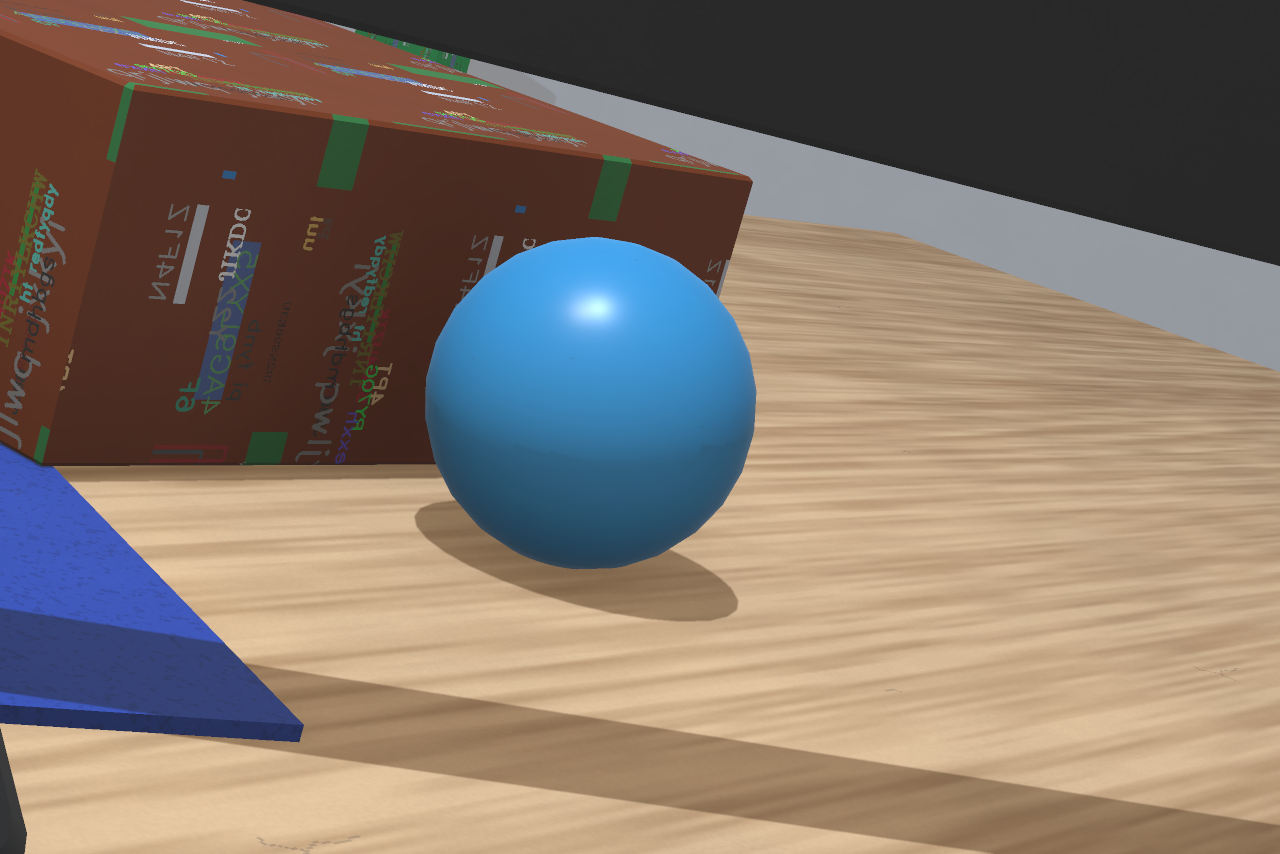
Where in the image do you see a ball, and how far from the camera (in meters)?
[590, 403], 0.418 meters

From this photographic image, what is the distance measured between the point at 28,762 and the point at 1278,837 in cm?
20.7

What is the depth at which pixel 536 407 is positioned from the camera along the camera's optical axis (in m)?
0.42

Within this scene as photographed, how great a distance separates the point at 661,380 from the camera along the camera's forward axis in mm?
421

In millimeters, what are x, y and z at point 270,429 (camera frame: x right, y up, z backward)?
(-63, 0, -447)

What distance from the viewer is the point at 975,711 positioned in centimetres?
43.5

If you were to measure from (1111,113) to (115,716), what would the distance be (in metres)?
0.15

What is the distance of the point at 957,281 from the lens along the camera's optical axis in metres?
1.04

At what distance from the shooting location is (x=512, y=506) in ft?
1.40

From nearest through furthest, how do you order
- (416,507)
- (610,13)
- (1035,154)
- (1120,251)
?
(610,13) → (1035,154) → (416,507) → (1120,251)

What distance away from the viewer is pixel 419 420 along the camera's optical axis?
1.562 feet

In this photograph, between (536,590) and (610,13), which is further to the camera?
(536,590)

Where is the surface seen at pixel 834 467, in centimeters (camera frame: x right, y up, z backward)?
(4.5, -0.9, -60.2)

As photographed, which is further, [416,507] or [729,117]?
[416,507]

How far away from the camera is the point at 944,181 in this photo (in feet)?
11.14

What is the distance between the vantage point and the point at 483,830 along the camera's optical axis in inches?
12.59

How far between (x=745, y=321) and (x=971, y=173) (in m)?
0.45

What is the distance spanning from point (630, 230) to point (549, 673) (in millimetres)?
138
